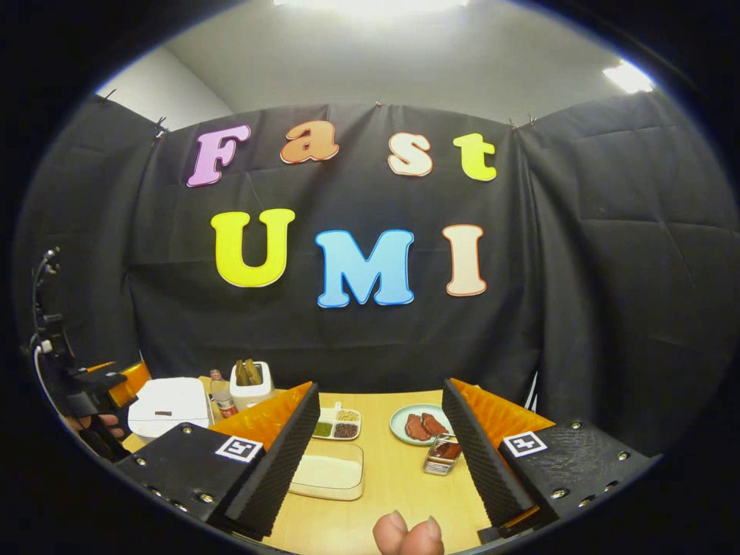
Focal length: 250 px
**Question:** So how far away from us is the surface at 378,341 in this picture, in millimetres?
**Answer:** Roughly 929 mm.

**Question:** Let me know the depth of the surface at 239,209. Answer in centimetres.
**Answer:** Roughly 79.0 cm.

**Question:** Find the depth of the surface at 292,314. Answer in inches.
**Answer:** Roughly 34.6 in.

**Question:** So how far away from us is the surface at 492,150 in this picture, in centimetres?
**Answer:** Roughly 91.7 cm.

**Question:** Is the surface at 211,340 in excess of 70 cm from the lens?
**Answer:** Yes.

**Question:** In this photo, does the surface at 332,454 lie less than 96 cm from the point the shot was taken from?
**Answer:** Yes.

